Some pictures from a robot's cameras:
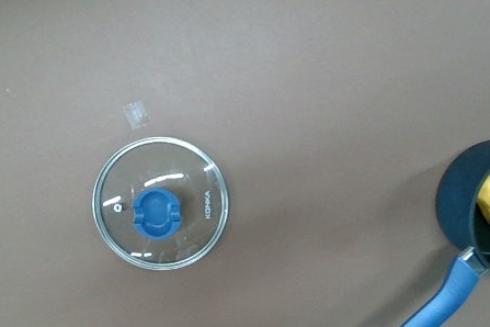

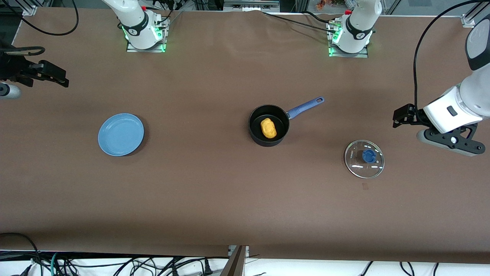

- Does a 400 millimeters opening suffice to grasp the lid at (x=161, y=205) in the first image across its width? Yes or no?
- Yes
